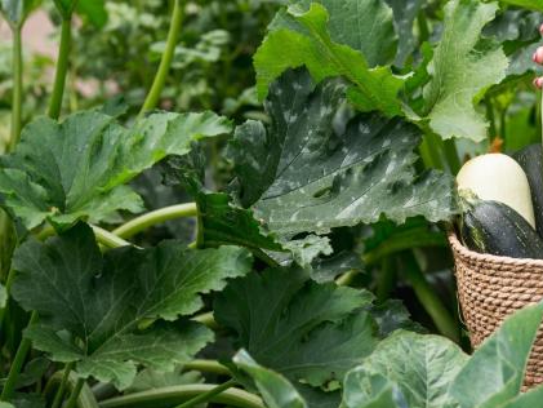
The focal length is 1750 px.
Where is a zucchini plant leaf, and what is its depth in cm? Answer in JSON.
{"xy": [118, 301], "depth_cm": 183.8}
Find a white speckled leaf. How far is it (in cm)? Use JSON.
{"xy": [342, 164], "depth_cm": 197.2}
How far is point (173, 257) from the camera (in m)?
1.832
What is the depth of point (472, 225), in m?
1.829
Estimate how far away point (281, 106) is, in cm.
196.8
